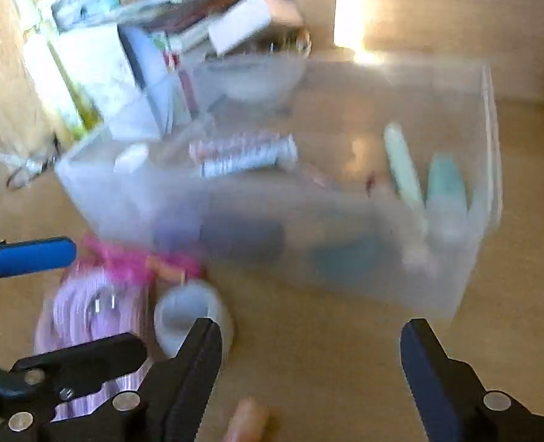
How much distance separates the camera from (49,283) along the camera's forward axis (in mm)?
260

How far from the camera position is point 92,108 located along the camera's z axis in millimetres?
394

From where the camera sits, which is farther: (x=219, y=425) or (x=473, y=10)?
(x=473, y=10)

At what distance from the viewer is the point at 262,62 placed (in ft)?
0.939

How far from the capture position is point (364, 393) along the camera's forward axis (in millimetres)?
153

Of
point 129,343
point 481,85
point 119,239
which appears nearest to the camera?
point 129,343

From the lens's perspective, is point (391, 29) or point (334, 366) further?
point (391, 29)

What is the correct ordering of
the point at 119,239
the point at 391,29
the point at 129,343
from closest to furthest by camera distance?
the point at 129,343 → the point at 119,239 → the point at 391,29

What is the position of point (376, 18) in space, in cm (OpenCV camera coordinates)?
(10.0, -20.6, 33.3)

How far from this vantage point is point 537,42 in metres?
0.262

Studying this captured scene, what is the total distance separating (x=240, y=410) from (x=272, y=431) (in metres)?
0.017

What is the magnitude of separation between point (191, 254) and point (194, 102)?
0.543 ft

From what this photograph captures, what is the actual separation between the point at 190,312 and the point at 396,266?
10.3cm

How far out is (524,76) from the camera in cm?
29.3

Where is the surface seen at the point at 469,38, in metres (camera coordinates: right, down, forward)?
(0.186, -0.180, 0.299)

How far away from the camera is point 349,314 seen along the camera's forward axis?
187 mm

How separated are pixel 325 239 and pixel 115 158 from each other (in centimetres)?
18.1

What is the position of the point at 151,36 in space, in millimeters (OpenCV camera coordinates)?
(-122, -181, 328)

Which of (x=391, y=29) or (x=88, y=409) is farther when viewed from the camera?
(x=391, y=29)

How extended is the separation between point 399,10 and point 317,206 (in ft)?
0.917

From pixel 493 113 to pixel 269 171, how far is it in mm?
168

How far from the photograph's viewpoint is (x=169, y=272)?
8.06 inches

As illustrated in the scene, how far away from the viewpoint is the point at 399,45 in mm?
340
